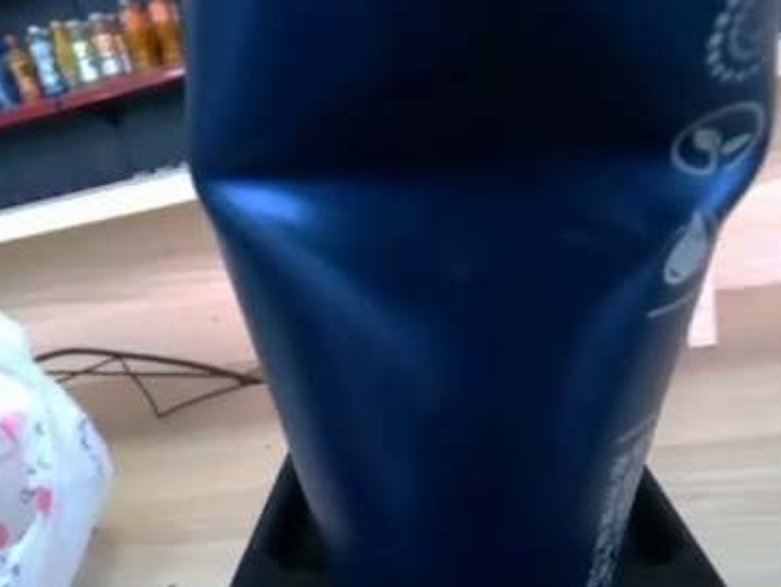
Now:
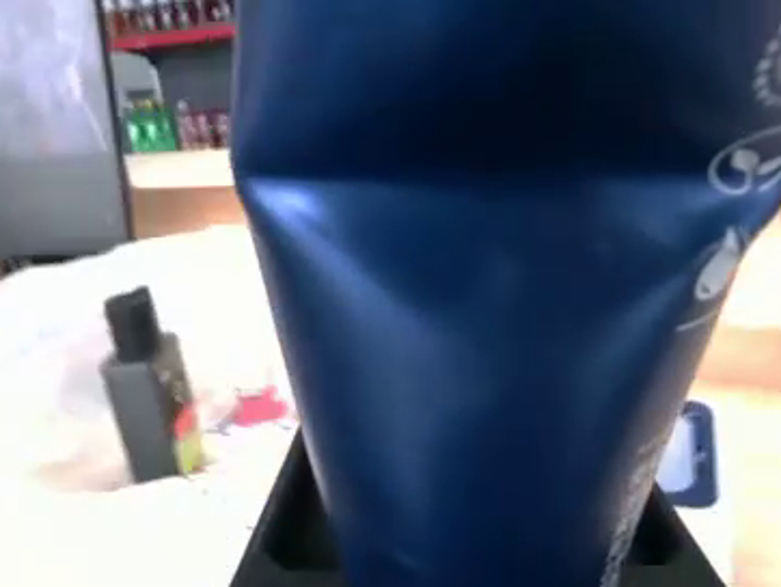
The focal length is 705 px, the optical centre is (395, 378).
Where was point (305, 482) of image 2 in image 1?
on the gripper
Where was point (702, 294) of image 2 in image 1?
on the gripper
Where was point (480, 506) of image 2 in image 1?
on the gripper
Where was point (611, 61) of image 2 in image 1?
on the gripper
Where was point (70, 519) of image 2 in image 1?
out of view
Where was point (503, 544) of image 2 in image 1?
on the gripper
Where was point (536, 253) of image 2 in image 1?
on the gripper
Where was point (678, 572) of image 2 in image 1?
on the gripper
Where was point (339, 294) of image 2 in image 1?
on the gripper
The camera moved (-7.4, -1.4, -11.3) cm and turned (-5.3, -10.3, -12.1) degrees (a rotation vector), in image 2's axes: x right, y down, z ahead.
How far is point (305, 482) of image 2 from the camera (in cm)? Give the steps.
In image 1: it moves with the camera, so can't triangulate
Depth ≈ 9.4 cm
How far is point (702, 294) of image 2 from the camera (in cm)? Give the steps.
In image 1: it moves with the camera, so can't triangulate
Depth ≈ 4.8 cm
